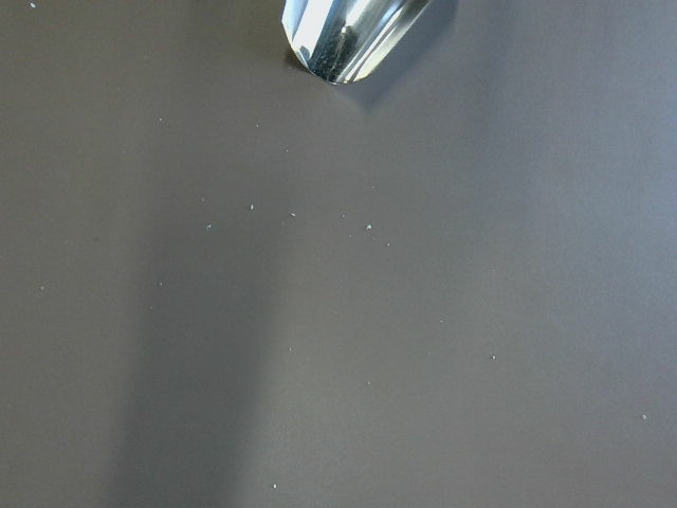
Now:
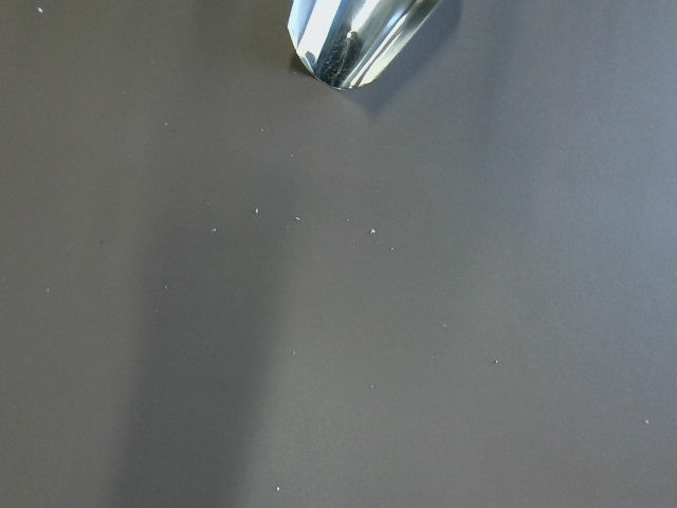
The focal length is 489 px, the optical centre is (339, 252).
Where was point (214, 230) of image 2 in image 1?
[209, 226]
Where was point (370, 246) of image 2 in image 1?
[366, 241]
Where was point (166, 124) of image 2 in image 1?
[160, 120]
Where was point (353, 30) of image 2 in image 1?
[348, 24]
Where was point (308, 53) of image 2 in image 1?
[302, 48]
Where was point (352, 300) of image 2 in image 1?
[348, 296]
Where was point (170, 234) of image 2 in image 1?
[165, 231]
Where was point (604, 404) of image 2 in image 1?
[602, 400]
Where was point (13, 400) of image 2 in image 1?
[7, 399]
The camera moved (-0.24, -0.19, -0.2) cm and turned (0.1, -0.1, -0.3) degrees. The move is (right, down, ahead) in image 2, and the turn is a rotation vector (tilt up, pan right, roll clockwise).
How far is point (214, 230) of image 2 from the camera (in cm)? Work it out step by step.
In image 1: (209, 226)
Lens distortion: small
Corrected for the turn = (209, 226) rotated by (-0.1, 0.1, 0.3) degrees = (210, 226)
Shift in x = 210 - 214 = -4 px, too small to triangulate
Depth: about 33.7 cm
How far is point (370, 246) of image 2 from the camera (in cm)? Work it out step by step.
In image 1: (366, 241)
Lens distortion: small
Corrected for the turn = (366, 241) rotated by (-0.1, 0.1, 0.3) degrees = (367, 242)
Shift in y = 242 - 246 = -4 px, too small to triangulate
Depth: about 33.5 cm
